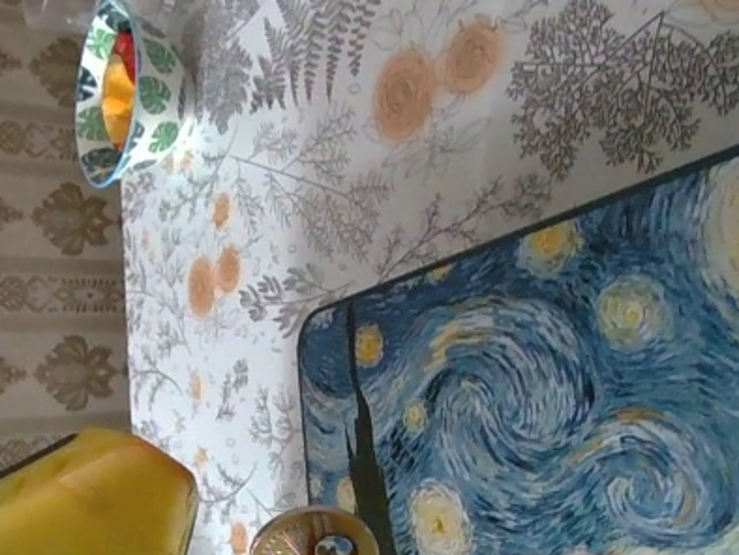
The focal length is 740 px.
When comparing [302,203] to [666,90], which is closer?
[666,90]

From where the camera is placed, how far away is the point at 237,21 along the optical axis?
452mm

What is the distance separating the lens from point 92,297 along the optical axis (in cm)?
65.9

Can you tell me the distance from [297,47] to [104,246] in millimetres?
361

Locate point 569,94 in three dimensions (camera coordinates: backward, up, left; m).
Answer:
(-0.257, 0.062, -0.067)

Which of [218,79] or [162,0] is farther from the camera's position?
[162,0]

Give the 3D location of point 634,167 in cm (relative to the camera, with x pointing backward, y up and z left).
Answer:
(-23.6, 3.4, -8.2)

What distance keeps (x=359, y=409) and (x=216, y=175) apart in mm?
287

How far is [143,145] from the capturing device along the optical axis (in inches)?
18.03

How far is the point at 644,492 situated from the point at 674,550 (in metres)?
0.012

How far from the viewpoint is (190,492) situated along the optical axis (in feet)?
0.474

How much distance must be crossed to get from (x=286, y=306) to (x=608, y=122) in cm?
20.5

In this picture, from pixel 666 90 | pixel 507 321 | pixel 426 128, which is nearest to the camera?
pixel 507 321

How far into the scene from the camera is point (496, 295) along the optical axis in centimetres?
17.8

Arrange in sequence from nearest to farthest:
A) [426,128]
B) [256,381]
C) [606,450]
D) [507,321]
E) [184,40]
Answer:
1. [606,450]
2. [507,321]
3. [426,128]
4. [256,381]
5. [184,40]

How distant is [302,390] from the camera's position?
0.793ft

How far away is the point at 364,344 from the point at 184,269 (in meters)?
0.314

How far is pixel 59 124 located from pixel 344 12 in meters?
0.412

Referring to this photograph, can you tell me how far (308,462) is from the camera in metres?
0.236

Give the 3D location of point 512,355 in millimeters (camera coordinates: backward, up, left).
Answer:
(-173, -18, -33)

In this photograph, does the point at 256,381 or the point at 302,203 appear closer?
the point at 302,203

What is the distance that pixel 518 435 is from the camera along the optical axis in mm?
170

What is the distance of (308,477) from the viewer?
23.5cm
